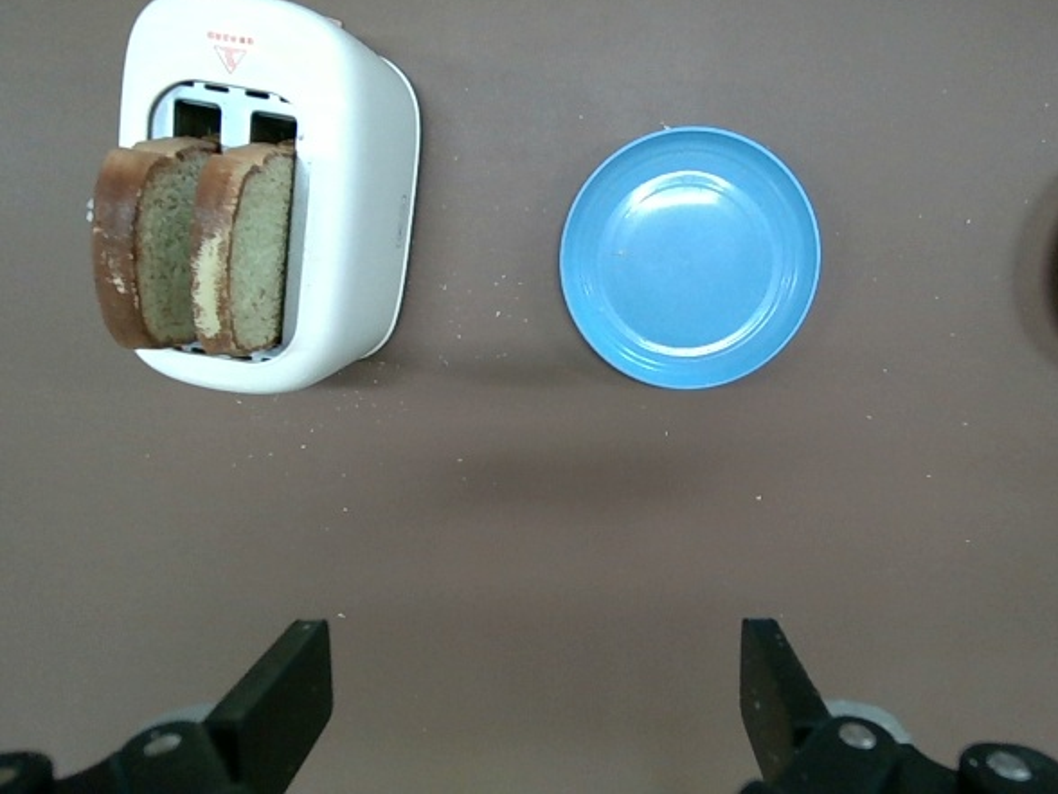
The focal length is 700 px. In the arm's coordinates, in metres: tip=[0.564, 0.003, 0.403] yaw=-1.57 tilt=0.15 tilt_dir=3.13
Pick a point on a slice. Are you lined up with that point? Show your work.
Slice: at (146, 186)
Spot straight below the gripper: (569, 328)
Offset right in the image: about -0.190 m
Offset up in the image: about 0.111 m
Image right, in the arm's axes = (cos(yaw), sin(yaw)) = (cos(-1.57), sin(-1.57)) = (0.001, -1.000)
Image up, in the arm's axes = (-sin(yaw), cos(yaw)) = (1.000, 0.001)
Move = offset right * image right + offset up * image up = -0.190 * (0.001, -1.000) + 0.111 * (1.000, 0.001) = (0.111, 0.190) m
New position = tip + move = (0.564, 0.003) + (0.111, 0.190) = (0.675, 0.193) m
Length of the move = sqrt(0.111^2 + 0.190^2) = 0.220 m
Lined up (within 0.02 m)? 0.220 >= 0.02, so no
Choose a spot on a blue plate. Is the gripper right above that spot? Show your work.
Blue plate: at (690, 249)
Spot straight below the gripper: (569, 328)
Offset right in the image: about 0.096 m
Offset up in the image: about 0.062 m
Image right, in the arm's axes = (cos(yaw), sin(yaw)) = (cos(-1.57), sin(-1.57)) = (0.001, -1.000)
Image up, in the arm's axes = (-sin(yaw), cos(yaw)) = (1.000, 0.001)
Move = offset right * image right + offset up * image up = 0.096 * (0.001, -1.000) + 0.062 * (1.000, 0.001) = (0.062, -0.096) m
New position = tip + move = (0.564, 0.003) + (0.062, -0.096) = (0.626, -0.093) m
Length of the move = sqrt(0.062^2 + (-0.096)^2) = 0.114 m
Lined up (within 0.02 m)? 0.114 >= 0.02, so no
